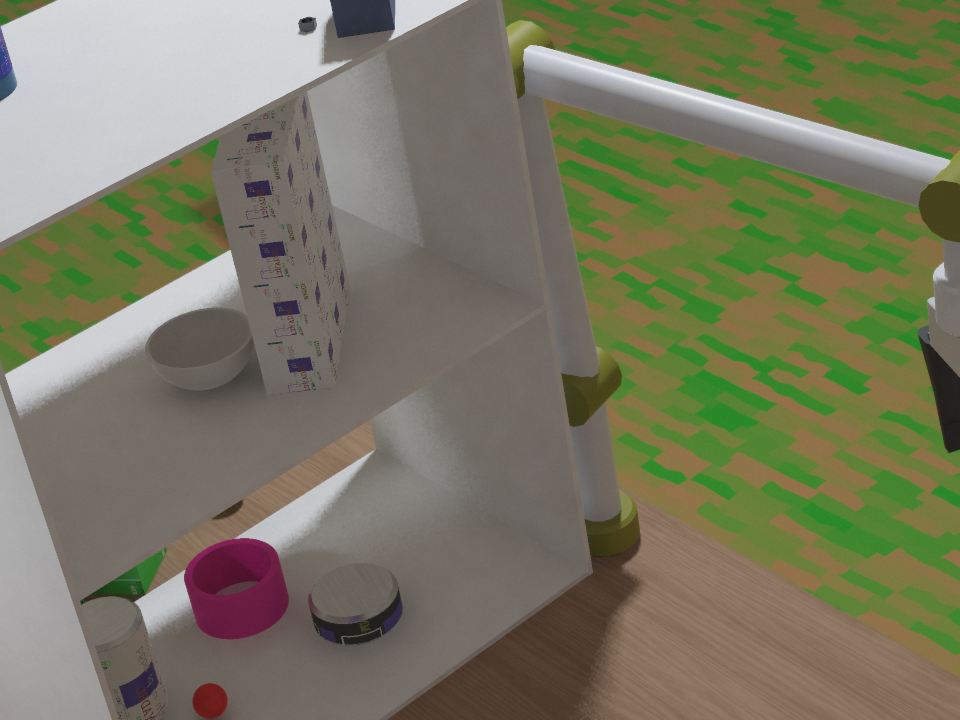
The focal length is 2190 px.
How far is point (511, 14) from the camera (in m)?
5.13
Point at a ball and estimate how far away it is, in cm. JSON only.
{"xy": [209, 700], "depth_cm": 195.6}
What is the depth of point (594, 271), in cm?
413.7
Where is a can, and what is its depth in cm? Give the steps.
Location: (355, 604)
Endpoints: (311, 615), (399, 593)
Size in the image = √((399 − 311)² + (615 − 593)²) = 91 px
Actual size ≈ 8.4 cm
Distance from the camera = focal length × actual size / size in the image = 2190 × 8.4 / 91 = 202.2 cm
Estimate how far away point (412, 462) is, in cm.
223.5
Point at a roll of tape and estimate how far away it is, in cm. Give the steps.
Location: (239, 606)
Endpoints: (190, 600), (283, 576)
Size in the image = √((283 − 190)² + (600 − 576)²) = 96 px
Actual size ≈ 8.9 cm
Distance from the camera = focal length × actual size / size in the image = 2190 × 8.9 / 96 = 203.0 cm
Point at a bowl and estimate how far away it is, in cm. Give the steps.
Location: (201, 348)
Endpoints: (150, 362), (252, 337)
Size in the image = √((252 − 150)² + (362 − 337)²) = 105 px
Actual size ≈ 9.4 cm
Distance from the camera = focal length × actual size / size in the image = 2190 × 9.4 / 105 = 196.1 cm
